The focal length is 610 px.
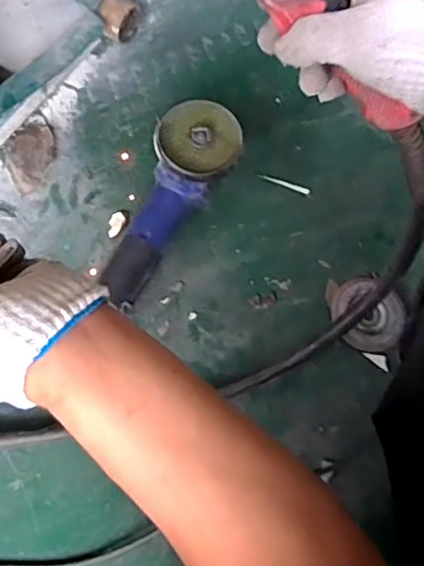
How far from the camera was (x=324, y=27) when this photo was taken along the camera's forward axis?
15.46 inches

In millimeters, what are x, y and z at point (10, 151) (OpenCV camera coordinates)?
(-280, -184, 828)

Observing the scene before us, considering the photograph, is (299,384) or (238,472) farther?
(299,384)

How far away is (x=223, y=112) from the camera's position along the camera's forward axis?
758mm

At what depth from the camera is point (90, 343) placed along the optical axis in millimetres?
335

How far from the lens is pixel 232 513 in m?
0.340

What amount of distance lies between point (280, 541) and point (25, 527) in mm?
454

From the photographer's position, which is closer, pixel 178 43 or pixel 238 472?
pixel 238 472

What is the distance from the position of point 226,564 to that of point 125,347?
12.8cm

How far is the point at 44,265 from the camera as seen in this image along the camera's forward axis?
0.372 metres

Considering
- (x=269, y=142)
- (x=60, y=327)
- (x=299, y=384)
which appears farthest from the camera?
(x=269, y=142)

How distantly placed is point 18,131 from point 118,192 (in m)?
0.169

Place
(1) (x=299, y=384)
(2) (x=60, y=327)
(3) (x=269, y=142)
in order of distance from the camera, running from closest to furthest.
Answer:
1. (2) (x=60, y=327)
2. (1) (x=299, y=384)
3. (3) (x=269, y=142)

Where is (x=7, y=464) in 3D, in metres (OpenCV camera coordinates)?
(-0.233, 0.204, 0.705)

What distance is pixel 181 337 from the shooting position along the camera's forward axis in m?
0.783

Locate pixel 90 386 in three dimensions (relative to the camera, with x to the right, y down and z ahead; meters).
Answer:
(-0.066, 0.054, 0.330)

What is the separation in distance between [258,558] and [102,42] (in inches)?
30.10

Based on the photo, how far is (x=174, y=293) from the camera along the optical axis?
792 mm

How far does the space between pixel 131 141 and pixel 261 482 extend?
23.76 inches

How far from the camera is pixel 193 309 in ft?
2.596

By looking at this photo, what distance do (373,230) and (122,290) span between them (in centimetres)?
34.8

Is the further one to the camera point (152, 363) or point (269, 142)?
point (269, 142)

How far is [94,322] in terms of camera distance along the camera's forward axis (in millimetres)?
344
